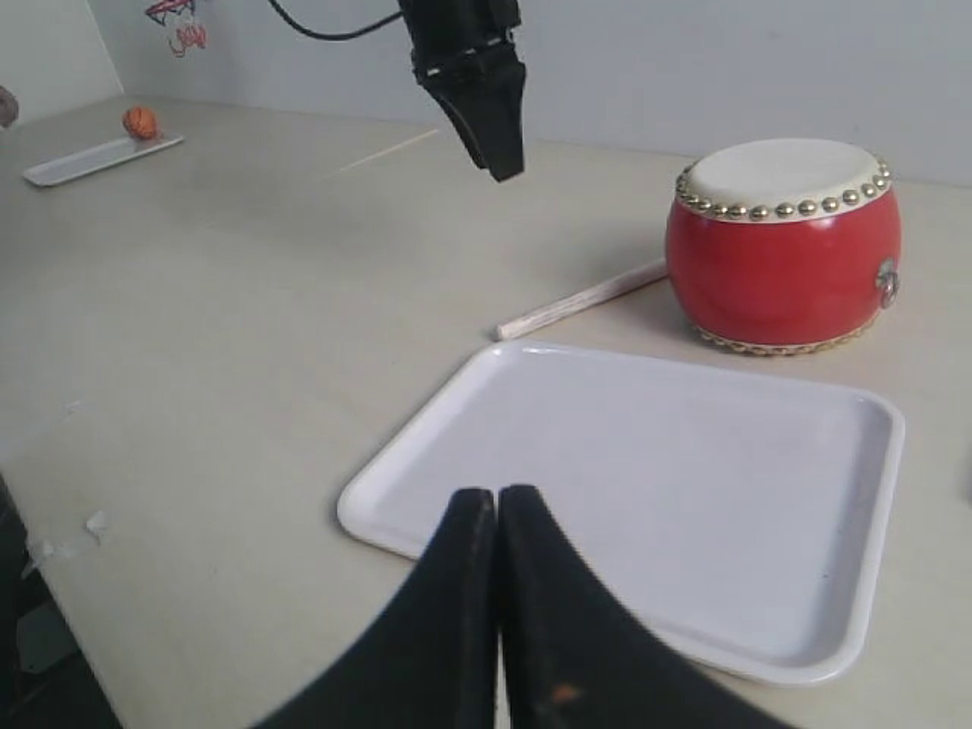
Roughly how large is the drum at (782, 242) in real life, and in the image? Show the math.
Actual size ~ 14.3 cm
Opposite edges: (782, 138), (782, 353)
Apparent size = 353 - 138 = 215 px
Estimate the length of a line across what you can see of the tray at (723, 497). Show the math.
Actual size ~ 26.5 cm
Opposite edges: (380, 453), (882, 549)
Apparent size = sqrt((882 - 380)**2 + (549 - 453)**2) = 511 px
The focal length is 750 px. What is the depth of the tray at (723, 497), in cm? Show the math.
Depth = focal length * actual size / apparent size = 750 * 26.5 / 511 = 38.9 cm
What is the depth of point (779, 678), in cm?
29.2
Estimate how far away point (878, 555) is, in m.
0.333
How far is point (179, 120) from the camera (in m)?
1.461
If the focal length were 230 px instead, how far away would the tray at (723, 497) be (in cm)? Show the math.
Depth = focal length * actual size / apparent size = 230 * 26.5 / 511 = 11.9 cm
